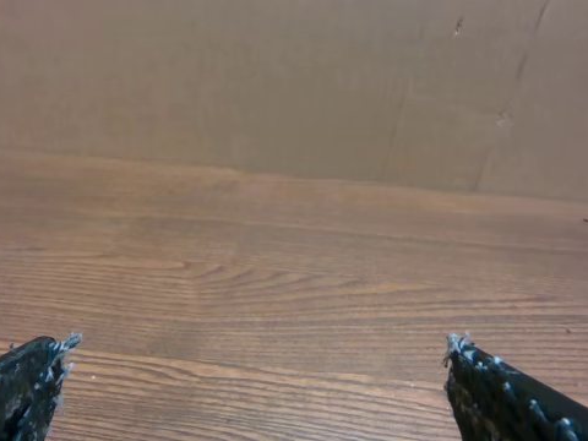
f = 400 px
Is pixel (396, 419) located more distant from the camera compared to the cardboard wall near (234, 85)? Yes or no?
No
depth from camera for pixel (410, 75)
55.3 centimeters
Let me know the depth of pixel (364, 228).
50.2 centimeters
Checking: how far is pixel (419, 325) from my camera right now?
36.1 centimeters
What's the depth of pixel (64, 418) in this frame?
24.3 centimeters
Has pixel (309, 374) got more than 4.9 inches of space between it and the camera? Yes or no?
Yes
